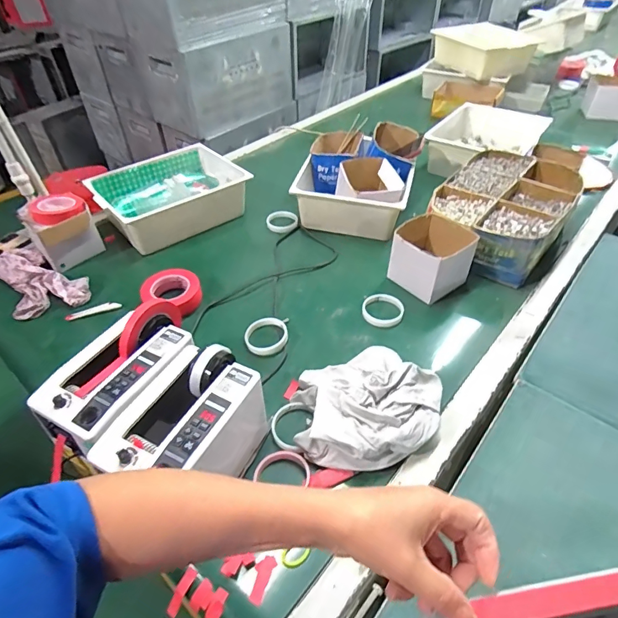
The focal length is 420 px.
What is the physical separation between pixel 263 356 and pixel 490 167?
78.2 centimetres

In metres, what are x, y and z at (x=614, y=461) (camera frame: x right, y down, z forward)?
(0.454, 0.227, 0.647)

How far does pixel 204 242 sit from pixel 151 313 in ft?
1.526

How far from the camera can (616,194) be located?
3.945 feet

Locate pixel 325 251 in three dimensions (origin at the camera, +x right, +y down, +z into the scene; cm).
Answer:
(4.0, -14.3, 105.0)

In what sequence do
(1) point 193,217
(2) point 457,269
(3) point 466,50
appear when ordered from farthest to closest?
(3) point 466,50
(1) point 193,217
(2) point 457,269

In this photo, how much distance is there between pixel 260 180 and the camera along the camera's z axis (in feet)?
4.320

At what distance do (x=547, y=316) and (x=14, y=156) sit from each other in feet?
3.999

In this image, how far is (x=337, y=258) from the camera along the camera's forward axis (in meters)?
1.024

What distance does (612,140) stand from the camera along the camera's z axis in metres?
1.644

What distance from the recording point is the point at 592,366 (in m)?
0.789

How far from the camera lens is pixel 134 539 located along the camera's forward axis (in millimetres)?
266

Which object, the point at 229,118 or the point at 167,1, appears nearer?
the point at 167,1

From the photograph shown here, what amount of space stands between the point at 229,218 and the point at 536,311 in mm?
780

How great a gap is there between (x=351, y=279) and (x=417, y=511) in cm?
71.1

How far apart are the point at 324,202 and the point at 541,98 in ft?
3.983

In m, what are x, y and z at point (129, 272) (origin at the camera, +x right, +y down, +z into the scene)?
(-0.430, -0.088, 1.000)

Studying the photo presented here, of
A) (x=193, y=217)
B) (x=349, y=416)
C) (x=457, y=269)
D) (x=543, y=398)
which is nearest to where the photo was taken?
(x=349, y=416)

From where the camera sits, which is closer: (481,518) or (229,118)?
(481,518)

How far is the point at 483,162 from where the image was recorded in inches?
44.65

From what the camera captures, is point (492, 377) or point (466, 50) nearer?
point (492, 377)

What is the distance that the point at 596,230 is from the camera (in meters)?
1.082

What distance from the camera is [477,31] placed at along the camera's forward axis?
175.7 centimetres
